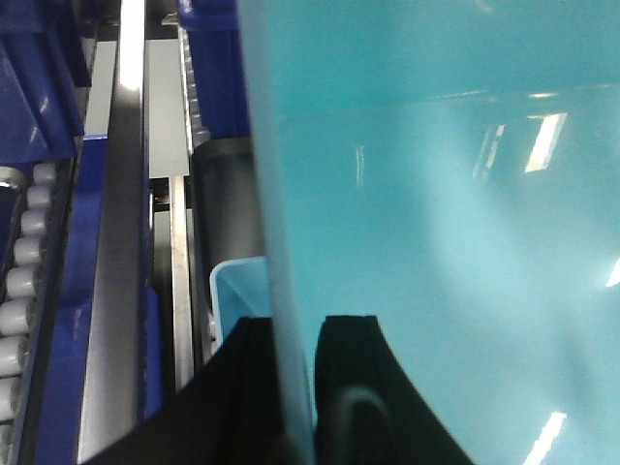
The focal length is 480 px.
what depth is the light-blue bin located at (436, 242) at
213 millimeters or so.
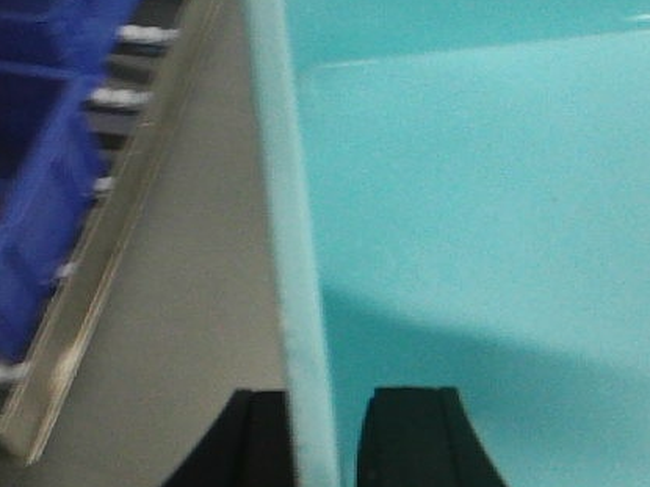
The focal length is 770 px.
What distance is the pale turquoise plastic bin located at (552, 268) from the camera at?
About 196 millimeters from the camera.
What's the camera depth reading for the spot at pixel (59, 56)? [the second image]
I'd say 1060 millimeters.
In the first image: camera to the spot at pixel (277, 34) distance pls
Maybe 214 millimeters.
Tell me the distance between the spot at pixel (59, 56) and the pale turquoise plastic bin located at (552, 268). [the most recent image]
Estimated: 995 millimeters.
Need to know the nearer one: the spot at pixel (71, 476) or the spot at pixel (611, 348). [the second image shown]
The spot at pixel (611, 348) is closest.
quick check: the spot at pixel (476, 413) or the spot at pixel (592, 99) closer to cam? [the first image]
The spot at pixel (476, 413) is the nearer one.
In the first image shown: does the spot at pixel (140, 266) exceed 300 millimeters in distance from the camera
yes
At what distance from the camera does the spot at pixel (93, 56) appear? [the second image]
Estimated at 1124 millimeters.
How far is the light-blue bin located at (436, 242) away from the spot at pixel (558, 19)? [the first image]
The distance is about 121 millimeters.
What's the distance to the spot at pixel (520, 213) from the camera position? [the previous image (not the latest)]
Estimated at 215 millimeters.
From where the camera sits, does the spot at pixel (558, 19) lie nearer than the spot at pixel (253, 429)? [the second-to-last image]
no
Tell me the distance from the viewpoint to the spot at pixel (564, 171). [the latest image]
I'd say 206 millimeters.
